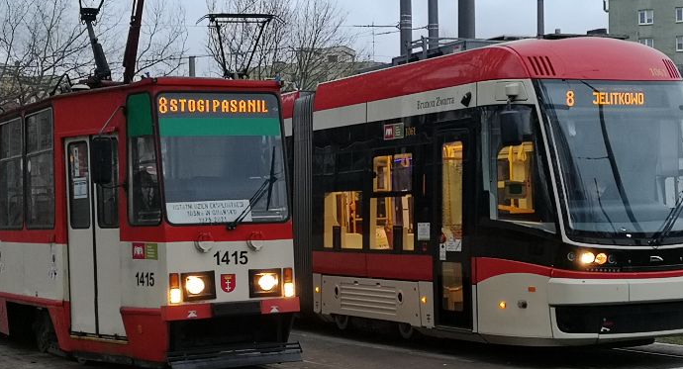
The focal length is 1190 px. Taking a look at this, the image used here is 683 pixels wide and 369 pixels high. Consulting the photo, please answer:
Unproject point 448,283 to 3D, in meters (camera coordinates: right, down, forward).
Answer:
(1.24, 1.14, 13.68)

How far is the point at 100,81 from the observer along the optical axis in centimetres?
1354

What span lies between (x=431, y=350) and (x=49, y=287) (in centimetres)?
467

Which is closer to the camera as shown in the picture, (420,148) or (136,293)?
(136,293)

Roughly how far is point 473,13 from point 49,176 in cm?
953

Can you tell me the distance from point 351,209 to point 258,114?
3.92 metres

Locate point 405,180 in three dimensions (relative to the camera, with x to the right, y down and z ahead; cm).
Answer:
(79, -5, 1463)

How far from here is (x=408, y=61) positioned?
15.5 meters

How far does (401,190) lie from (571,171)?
9.43ft

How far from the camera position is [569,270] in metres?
12.1

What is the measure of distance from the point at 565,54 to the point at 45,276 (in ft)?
20.8

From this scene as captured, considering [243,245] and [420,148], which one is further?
[420,148]

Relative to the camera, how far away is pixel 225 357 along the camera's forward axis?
1153 cm

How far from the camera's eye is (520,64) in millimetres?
12839

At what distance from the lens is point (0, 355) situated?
1488 cm

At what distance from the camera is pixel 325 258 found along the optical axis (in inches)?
641

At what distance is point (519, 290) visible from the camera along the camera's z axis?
12564mm

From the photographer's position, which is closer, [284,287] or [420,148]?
[284,287]

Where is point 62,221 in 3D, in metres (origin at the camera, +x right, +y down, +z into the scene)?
(-3.05, 0.40, 12.97)

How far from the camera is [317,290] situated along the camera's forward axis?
16.5 meters

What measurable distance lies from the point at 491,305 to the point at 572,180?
166 centimetres
